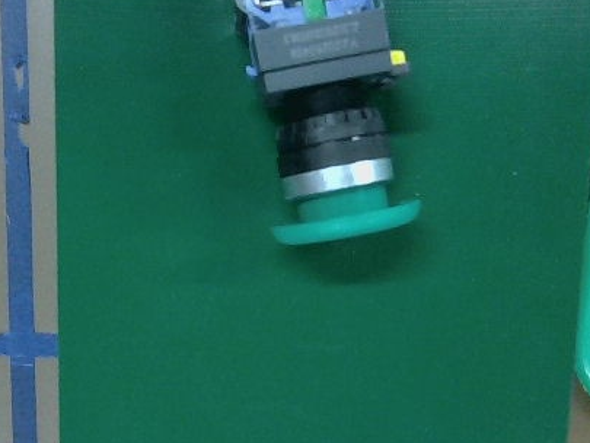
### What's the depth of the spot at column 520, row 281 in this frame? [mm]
Somewhere near 197 mm.

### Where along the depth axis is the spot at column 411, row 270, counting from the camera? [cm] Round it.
Approximately 19 cm.

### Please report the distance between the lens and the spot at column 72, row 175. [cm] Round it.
About 19 cm.

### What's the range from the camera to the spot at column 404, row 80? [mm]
Approximately 190 mm.

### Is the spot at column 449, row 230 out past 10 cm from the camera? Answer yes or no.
yes

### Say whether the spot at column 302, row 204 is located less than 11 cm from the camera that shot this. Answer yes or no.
no

